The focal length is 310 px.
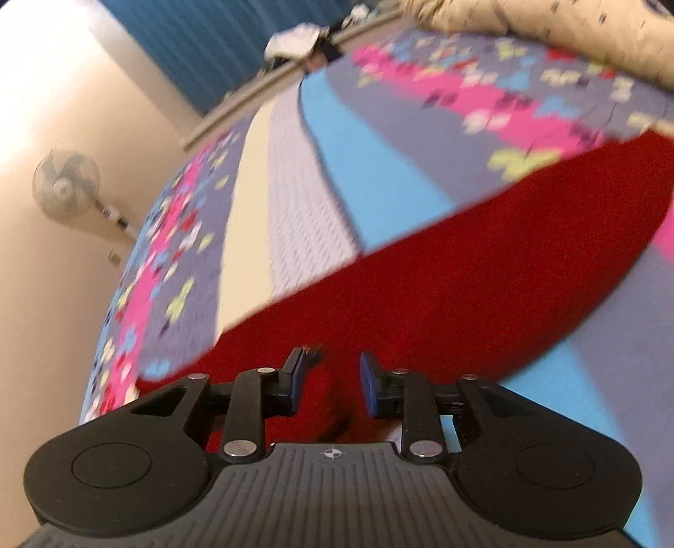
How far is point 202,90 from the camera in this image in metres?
1.92

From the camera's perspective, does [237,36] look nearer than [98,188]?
No

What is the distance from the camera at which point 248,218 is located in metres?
0.51

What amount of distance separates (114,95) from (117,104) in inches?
2.54

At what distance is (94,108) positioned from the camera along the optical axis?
1.26 m

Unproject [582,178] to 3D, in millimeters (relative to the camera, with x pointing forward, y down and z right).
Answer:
(194, -88, 210)

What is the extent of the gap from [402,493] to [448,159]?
14.47 inches

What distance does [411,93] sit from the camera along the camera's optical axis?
52.3 centimetres

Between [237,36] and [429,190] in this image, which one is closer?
[429,190]

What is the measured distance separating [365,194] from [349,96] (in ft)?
1.50

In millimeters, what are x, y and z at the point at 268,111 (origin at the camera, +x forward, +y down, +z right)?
(1004, -615, -233)

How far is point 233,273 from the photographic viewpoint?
0.42 metres

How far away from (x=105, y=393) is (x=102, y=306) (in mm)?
1367

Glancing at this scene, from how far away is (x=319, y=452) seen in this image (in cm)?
5.7

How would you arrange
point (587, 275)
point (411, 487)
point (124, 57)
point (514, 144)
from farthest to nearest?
point (124, 57)
point (514, 144)
point (587, 275)
point (411, 487)

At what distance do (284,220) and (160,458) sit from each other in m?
0.41

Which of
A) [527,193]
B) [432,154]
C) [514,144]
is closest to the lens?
[527,193]

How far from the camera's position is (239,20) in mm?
1593

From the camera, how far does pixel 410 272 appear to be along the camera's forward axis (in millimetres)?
239

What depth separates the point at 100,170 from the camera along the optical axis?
1481 mm

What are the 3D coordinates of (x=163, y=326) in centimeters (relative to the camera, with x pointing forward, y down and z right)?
(45.7, 7.0, -27.5)

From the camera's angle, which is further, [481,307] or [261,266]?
[261,266]

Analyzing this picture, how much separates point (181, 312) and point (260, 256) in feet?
0.54
